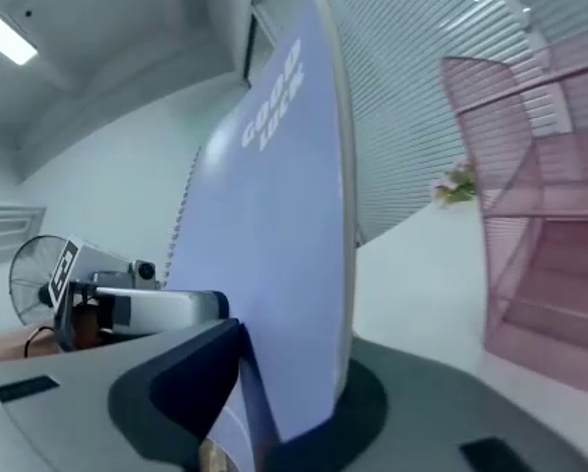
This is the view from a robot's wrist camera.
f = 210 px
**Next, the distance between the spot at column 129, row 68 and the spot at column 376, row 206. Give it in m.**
My estimate is 2.81 meters.

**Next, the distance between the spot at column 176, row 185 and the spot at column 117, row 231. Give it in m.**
My estimate is 0.81 meters.

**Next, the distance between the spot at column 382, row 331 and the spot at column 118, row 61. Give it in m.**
My estimate is 3.16 meters.

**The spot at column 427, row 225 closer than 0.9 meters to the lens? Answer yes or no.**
Yes

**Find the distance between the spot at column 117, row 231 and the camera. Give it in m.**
The camera is 1.65 meters from the spot at column 117, row 231.

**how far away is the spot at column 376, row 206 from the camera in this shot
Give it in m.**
Roughly 1.06 meters from the viewpoint.

